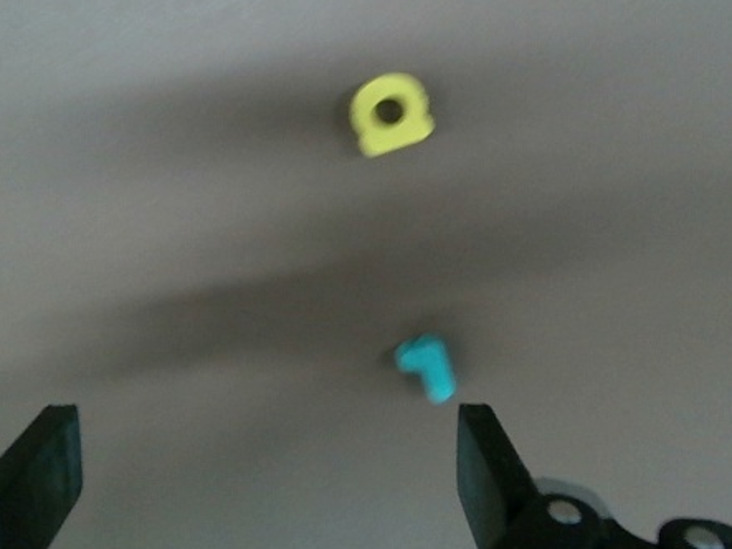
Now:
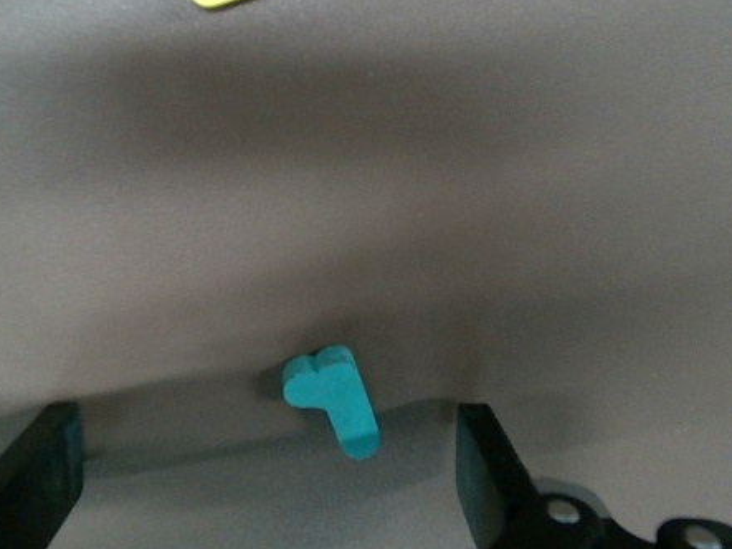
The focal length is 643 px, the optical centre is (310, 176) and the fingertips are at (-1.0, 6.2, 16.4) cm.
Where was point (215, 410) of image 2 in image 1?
[355, 372]
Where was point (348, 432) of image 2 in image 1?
[435, 386]
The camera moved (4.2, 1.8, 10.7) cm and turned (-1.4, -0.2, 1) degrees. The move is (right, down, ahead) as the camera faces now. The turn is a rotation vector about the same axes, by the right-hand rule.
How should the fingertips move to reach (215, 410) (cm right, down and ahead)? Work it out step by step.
Same point in image 1: (355, 372)
Lens distortion: small
With the camera's turn undone = (355, 372) rotated by (1.4, 0.2, -1) degrees = (360, 354)
Disparity in x = 360 - 215 = 145 px
Pixels from centre = 360 - 310 = 50 px
Depth = (focal length * move right - pixels from centre * move ahead) / disparity = (643 * 4.2 - 50 * 10.7) / 145 = (2700.6 - 535) / 145 = 2165.6 / 145 = 14.9 cm
Right of the camera = (x - centre x) * depth / focal length = (215 - 310) * 14.9 / 643 = -2.2 cm
Down from the camera = (y - centre y) * depth / focal length = (410 - 176) * 14.9 / 643 = 5.4 cm
Offset = (right, down, depth) - fingertips = (-2.2, 5.4, 14.9) - (-1.0, 6.2, 16.4) = (-1.2, -0.8, -1.5) cm
Between the fingers? yes
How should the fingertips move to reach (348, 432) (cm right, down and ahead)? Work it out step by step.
Same point in image 1: (435, 386)
Lens distortion: small
With the camera's turn undone = (435, 386) rotated by (1.4, 0.2, -1) degrees = (440, 367)
Disparity in x = 440 - 348 = 92 px
Pixels from centre = 440 - 310 = 130 px
Depth = (focal length * move right - pixels from centre * move ahead) / disparity = (643 * 4.2 - 130 * 10.7) / 92 = (2700.6 - 1391) / 92 = 1309.6 / 92 = 14.2 cm
Right of the camera = (x - centre x) * depth / focal length = (348 - 310) * 14.2 / 643 = 0.8 cm
Down from the camera = (y - centre y) * depth / focal length = (432 - 176) * 14.2 / 643 = 5.7 cm
Offset = (right, down, depth) - fingertips = (0.8, 5.7, 14.2) - (-1.0, 6.2, 16.4) = (1.8, -0.5, -2.2) cm
Between the fingers? yes
